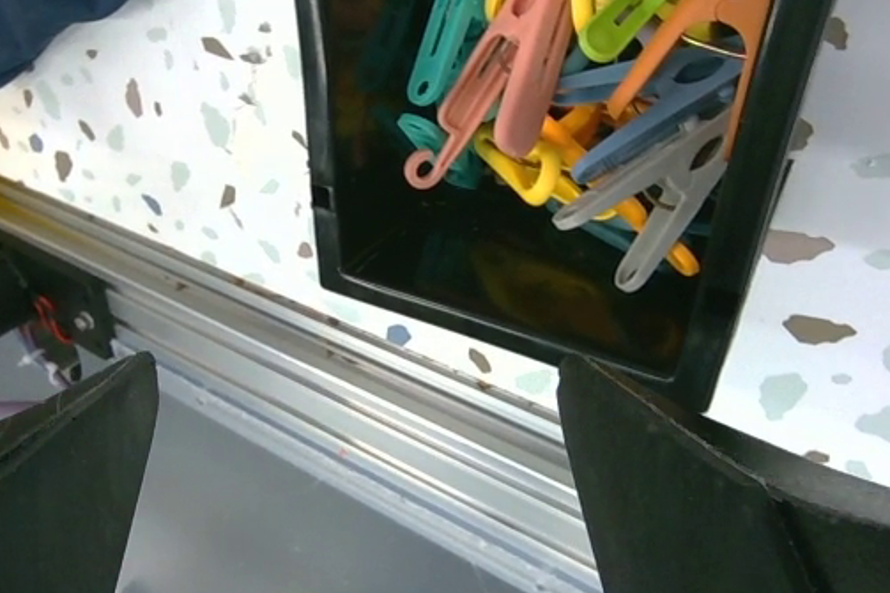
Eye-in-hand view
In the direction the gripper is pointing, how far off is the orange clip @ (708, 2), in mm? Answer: 68
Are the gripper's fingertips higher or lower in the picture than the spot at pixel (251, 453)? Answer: higher
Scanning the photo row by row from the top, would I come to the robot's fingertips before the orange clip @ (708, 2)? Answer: no
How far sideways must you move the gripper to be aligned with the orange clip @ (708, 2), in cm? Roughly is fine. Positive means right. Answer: 8
